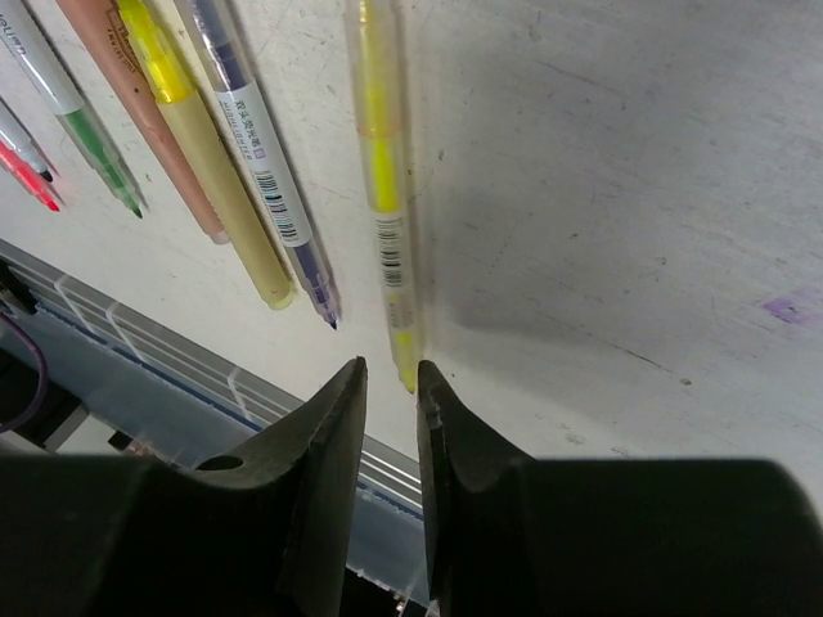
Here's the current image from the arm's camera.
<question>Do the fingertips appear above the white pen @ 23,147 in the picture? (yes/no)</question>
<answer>no</answer>
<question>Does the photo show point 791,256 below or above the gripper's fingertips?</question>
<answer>above</answer>
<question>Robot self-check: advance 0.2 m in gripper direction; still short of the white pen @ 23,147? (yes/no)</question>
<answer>no</answer>
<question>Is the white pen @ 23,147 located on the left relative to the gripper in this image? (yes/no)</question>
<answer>yes</answer>
